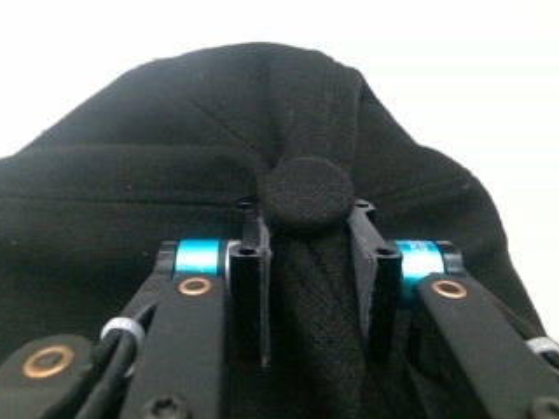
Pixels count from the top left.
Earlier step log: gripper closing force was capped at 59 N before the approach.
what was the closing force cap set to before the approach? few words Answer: 59 N
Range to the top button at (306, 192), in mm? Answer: 98
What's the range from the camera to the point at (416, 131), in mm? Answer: 215
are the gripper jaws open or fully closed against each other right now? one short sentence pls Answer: The jaws are open, with a gap between them.
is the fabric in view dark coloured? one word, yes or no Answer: Yes
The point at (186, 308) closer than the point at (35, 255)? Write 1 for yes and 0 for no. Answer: 1
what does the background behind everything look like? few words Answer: Plain white background
